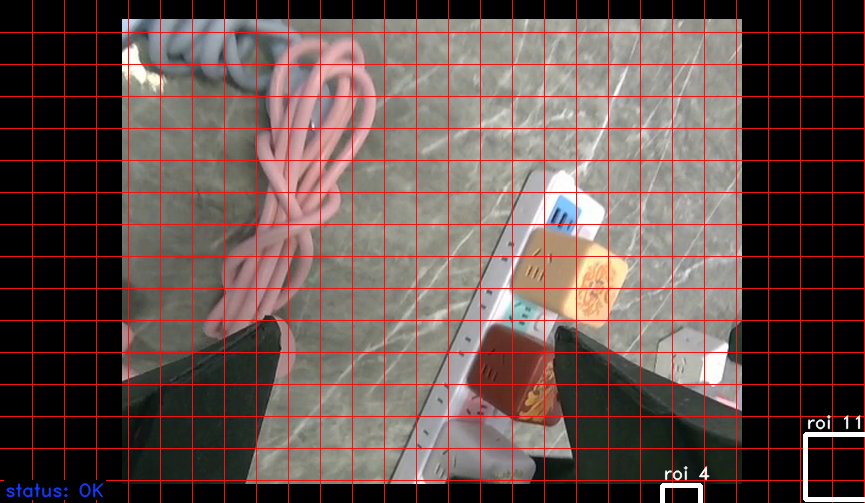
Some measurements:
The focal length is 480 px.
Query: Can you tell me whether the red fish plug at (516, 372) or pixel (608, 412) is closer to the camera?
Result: pixel (608, 412)
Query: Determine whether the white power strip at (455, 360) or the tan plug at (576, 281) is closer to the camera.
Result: the tan plug
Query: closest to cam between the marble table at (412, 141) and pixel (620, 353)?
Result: the marble table at (412, 141)
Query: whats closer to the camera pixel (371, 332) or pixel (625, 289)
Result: pixel (371, 332)
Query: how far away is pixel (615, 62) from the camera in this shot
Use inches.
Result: 16.7 inches
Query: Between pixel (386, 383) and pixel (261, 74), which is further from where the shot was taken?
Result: pixel (386, 383)
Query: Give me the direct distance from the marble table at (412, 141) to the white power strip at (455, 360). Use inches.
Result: 6.9 inches
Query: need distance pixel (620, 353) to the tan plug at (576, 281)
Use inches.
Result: 10.8 inches
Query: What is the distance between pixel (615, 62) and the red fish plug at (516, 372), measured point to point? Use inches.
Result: 11.3 inches
